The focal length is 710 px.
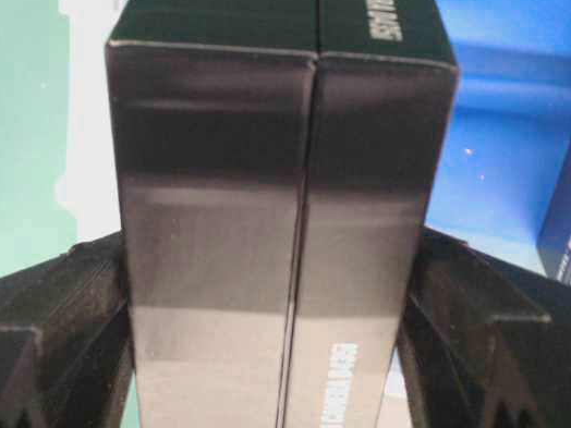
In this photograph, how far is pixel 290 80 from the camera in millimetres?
96

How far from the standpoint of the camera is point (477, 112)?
374 millimetres

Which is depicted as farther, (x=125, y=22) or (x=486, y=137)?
(x=486, y=137)

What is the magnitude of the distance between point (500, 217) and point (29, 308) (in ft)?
1.091

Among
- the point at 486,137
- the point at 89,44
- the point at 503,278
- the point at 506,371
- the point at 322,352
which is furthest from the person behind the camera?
the point at 486,137

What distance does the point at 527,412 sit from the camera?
0.084 meters

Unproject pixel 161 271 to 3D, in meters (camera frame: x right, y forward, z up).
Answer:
(-0.021, 0.118, -0.010)

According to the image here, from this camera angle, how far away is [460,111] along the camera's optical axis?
37.6cm

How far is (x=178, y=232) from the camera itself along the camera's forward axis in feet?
0.372

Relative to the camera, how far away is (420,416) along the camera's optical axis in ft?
0.418

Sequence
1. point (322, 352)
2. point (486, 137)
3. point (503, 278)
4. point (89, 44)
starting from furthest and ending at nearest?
point (486, 137), point (89, 44), point (322, 352), point (503, 278)

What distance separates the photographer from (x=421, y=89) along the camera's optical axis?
0.319 ft

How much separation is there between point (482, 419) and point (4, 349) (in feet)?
0.219

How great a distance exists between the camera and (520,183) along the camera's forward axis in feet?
1.259

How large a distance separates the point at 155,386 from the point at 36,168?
377 millimetres

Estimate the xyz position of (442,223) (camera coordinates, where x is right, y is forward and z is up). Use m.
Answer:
(0.089, 0.401, -0.006)

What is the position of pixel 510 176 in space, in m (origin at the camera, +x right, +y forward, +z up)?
(0.121, 0.383, 0.020)

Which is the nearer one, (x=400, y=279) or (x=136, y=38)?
(x=136, y=38)

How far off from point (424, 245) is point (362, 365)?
0.084ft

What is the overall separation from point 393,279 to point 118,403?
0.055 metres

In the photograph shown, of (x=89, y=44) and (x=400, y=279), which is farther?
(x=89, y=44)

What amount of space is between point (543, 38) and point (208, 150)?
11.74 inches

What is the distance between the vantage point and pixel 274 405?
14.3 centimetres
